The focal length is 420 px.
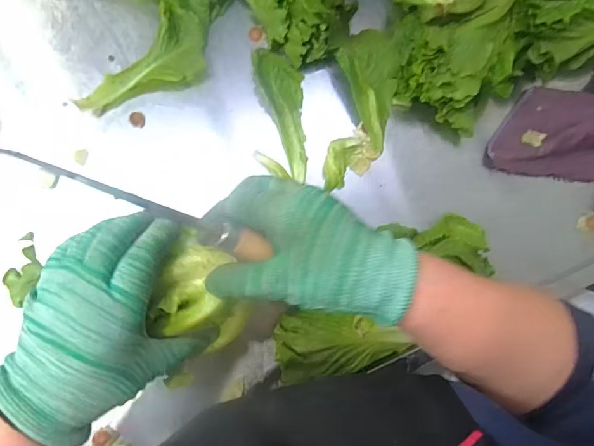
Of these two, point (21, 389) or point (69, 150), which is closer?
point (21, 389)

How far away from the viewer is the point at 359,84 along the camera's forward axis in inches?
18.12

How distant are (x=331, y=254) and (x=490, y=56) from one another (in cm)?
35.6

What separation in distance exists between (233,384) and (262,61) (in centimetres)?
34.8

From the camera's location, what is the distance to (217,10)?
0.486 m

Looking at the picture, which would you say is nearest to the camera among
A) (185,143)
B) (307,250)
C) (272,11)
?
(307,250)

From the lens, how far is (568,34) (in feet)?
1.484

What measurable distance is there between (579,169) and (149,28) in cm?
52.3

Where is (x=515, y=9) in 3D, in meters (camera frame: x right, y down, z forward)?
(0.243, -0.237, 0.457)

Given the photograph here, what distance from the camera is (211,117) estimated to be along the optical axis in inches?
19.55

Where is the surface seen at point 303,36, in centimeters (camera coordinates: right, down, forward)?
(0.8, -20.3, 45.1)

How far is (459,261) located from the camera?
437 mm

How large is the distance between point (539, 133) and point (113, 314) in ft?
1.578

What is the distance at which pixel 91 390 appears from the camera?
23.7 centimetres

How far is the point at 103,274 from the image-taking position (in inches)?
9.54

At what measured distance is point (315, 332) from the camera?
0.431 meters

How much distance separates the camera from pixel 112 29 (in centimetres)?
48.2

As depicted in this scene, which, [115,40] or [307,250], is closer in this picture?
[307,250]

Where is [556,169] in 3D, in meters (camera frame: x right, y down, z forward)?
(0.303, -0.063, 0.482)

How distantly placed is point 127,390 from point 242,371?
0.198 meters

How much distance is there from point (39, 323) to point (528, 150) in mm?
501

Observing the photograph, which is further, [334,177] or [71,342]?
[334,177]

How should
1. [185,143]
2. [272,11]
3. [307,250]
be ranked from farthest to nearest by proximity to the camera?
[185,143] → [272,11] → [307,250]
